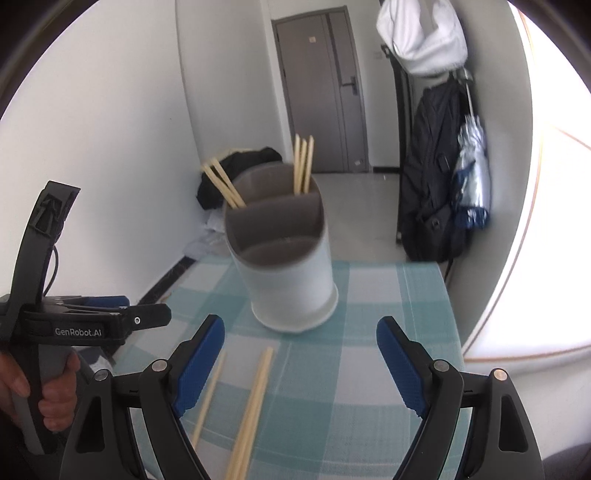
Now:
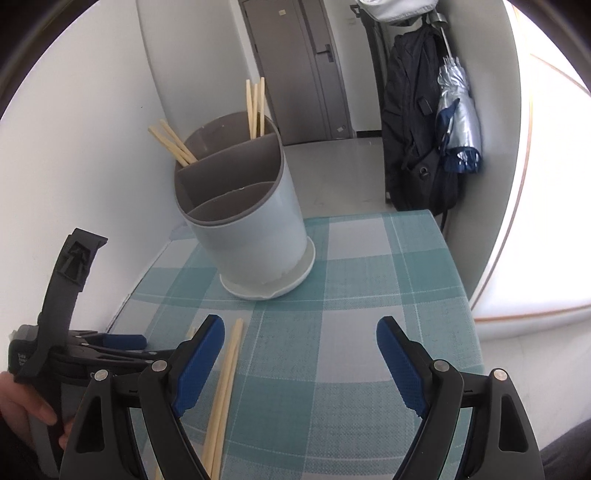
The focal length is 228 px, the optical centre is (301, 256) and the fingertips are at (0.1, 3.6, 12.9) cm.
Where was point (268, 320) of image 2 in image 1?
[295, 351]
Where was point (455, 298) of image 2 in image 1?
[451, 344]
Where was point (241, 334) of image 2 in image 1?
[271, 360]
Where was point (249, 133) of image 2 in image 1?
[294, 186]
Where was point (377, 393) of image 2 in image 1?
[382, 414]
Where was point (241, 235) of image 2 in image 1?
[284, 281]
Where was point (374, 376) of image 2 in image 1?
[382, 401]
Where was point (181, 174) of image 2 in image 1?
[231, 216]
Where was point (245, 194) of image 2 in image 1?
[291, 246]
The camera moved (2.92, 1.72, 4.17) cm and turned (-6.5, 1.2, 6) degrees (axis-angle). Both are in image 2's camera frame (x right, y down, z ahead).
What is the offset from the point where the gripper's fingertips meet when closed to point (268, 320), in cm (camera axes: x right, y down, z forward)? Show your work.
Same point in image 1: (295, 351)
Lens distortion: small
Corrected for the turn = (295, 351) rotated by (6.5, -1.2, -6) degrees = (299, 322)
Disparity in x = 299 - 268 = 31 px
Pixels from centre = 299 - 301 = -2 px
Depth = (focal length * move right - pixels from centre * move ahead) / disparity = (228 * 2.92 - (-2) * 4.17) / 31 = (665.76 - (-8.34)) / 31 = 674.1 / 31 = 21.7 cm
Right of the camera: about -3.2 cm
Down from the camera: about 6.3 cm
Offset = (right, down, depth) - fingertips = (-3.2, 6.3, 21.7) - (0.1, 3.6, 12.9) = (-3.3, 2.7, 8.8) cm
Would the fingertips close on that exact spot? no
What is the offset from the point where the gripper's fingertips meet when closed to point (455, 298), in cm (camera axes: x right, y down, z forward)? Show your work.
Same point in image 1: (451, 344)
Lens distortion: too large to triangulate
Depth by eye: about 17.6 cm
Right of the camera: about 14.5 cm
Down from the camera: about 3.9 cm
Offset = (right, down, depth) - fingertips = (14.5, 3.9, 17.6) - (0.1, 3.6, 12.9) = (14.4, 0.3, 4.7) cm
Would the fingertips close on that exact spot? no
